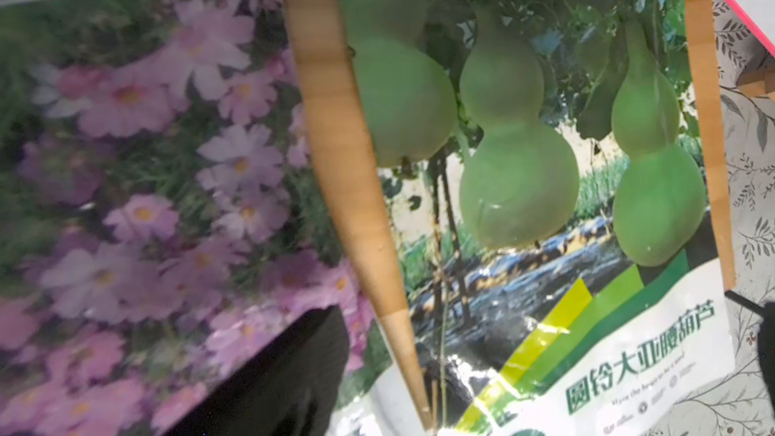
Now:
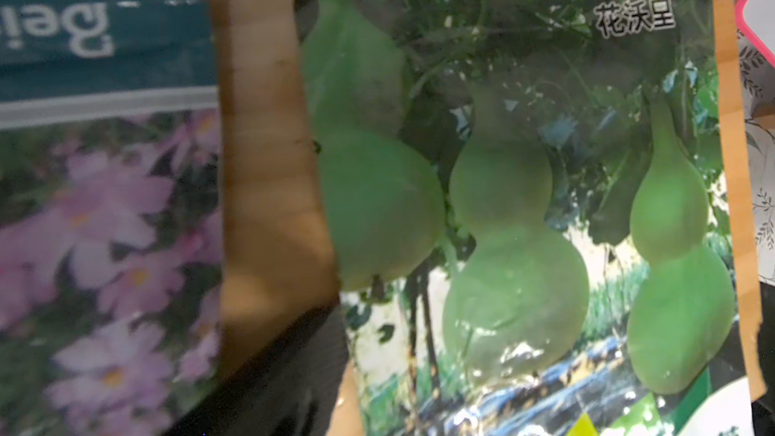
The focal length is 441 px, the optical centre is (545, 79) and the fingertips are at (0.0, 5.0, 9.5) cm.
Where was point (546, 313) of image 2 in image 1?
[543, 192]
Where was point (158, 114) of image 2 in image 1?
out of view
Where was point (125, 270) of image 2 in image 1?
[234, 85]
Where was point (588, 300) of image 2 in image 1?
[579, 185]
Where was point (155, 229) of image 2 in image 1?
[248, 55]
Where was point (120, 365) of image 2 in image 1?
[244, 156]
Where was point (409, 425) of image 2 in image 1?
[436, 278]
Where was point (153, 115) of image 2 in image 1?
out of view
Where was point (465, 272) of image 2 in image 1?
[476, 157]
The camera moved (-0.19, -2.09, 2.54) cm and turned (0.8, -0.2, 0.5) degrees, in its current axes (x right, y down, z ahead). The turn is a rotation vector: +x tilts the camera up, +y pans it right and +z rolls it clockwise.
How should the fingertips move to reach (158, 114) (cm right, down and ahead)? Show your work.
In image 1: out of view, so can't triangulate
Depth: about 7.9 cm
Right of the camera = (x - centre x) * depth / focal length = (158 - 545) * 7.9 / 441 = -6.9 cm
Down from the camera = (y - centre y) * depth / focal length = (114 - 79) * 7.9 / 441 = 0.6 cm
Offset = (right, down, depth) - fingertips = (-6.9, 0.6, 7.9) - (0.0, 5.0, 9.5) = (-6.9, -4.4, -1.6) cm
Between the fingers? no
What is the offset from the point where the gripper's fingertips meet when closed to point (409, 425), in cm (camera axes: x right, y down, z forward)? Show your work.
In image 1: (436, 278)
Lens distortion: small
Corrected for the turn = (436, 278) rotated by (-0.8, 0.2, -0.5) degrees = (439, 286)
Disparity in y = 286 - 425 = -139 px
Pixels from centre = 286 - 79 = 207 px
Depth = (focal length * move down - pixels from centre * move ahead) / disparity = (441 * (-2.09) - 207 * 2.54) / (-139) = (-921.69 - 525.78) / (-139) = -1447.47 / (-139) = 10.4 cm
Right of the camera: about -3.2 cm
Down from the camera: about 7.7 cm
Offset = (right, down, depth) - fingertips = (-3.2, 7.7, 10.4) - (0.0, 5.0, 9.5) = (-3.2, 2.7, 0.9) cm
Between the fingers? no
